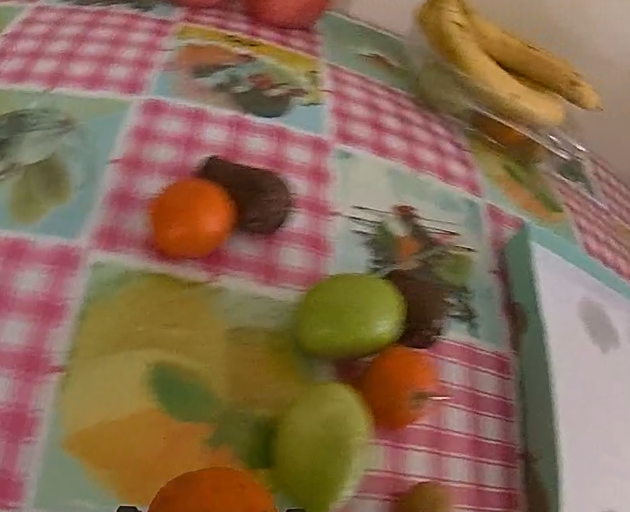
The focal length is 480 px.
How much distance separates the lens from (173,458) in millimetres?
168

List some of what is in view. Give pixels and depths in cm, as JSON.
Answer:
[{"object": "bananas", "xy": [500, 54], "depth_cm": 39.6}]

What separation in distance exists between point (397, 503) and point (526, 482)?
0.091 meters

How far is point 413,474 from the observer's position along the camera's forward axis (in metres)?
0.206

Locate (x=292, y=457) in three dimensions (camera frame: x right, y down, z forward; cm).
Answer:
(-0.7, 7.3, 16.3)

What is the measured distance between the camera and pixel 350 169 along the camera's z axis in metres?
0.308

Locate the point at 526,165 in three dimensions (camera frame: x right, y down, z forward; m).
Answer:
(0.208, -0.099, 0.434)

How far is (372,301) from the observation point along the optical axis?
20.8cm

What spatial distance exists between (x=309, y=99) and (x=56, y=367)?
0.253 m

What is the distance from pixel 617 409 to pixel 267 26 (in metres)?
0.422

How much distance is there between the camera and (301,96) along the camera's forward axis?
0.336 m

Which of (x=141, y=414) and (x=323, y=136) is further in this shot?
(x=323, y=136)

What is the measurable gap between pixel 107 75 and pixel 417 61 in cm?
25.3

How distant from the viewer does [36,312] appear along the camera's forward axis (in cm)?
18.0

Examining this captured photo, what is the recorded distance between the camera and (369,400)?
199 mm

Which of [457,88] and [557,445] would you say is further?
[457,88]

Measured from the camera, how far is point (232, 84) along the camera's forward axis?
12.46 inches

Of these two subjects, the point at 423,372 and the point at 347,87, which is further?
the point at 347,87
